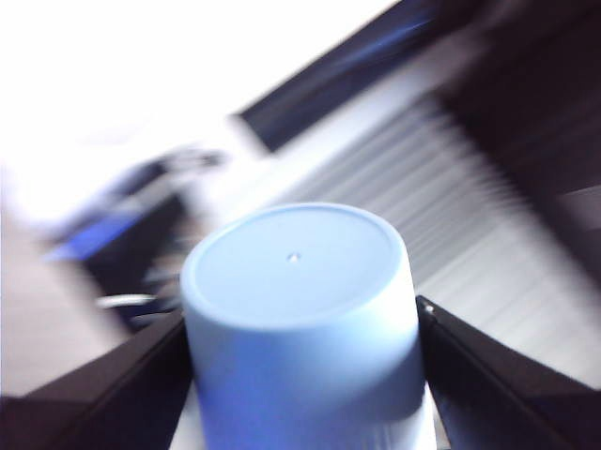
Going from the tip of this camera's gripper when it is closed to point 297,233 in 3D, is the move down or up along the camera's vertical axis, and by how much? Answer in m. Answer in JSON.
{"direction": "up", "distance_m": 0.025}

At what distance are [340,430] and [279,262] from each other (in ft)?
0.13

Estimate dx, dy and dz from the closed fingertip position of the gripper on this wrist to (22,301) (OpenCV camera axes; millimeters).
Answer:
(-466, 97, 566)

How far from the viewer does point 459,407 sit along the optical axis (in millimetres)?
101

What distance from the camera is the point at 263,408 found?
0.10 meters

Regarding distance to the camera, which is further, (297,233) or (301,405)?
(297,233)

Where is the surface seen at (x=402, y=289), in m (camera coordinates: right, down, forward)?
(0.022, 0.015, 0.099)

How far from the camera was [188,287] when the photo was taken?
0.335ft

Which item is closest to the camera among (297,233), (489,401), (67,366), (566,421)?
(566,421)

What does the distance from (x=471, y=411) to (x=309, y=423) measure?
1.43 inches

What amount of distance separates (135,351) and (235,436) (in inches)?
1.21

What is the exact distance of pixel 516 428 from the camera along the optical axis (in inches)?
3.14

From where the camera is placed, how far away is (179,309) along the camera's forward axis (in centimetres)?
12.1

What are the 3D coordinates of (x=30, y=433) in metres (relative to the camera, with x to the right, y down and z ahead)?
(-0.041, 0.031, 0.063)

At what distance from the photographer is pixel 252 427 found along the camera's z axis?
9.7cm

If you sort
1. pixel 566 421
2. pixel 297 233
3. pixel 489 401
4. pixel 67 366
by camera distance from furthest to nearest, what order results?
pixel 67 366
pixel 297 233
pixel 489 401
pixel 566 421

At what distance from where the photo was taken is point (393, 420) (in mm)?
100

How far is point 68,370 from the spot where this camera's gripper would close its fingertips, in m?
0.70

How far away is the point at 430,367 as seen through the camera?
4.58 inches

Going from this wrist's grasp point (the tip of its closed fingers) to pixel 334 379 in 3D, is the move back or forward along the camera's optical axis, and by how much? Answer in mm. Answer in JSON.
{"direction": "back", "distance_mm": 41}

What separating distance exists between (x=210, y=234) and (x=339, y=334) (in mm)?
47

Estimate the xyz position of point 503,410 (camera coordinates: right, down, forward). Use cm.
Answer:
(3.8, 3.6, 8.4)

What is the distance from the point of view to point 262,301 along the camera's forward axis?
0.10 m

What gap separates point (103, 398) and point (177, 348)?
3.1 cm

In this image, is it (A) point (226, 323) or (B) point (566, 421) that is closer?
(B) point (566, 421)

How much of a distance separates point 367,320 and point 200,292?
3.9 cm
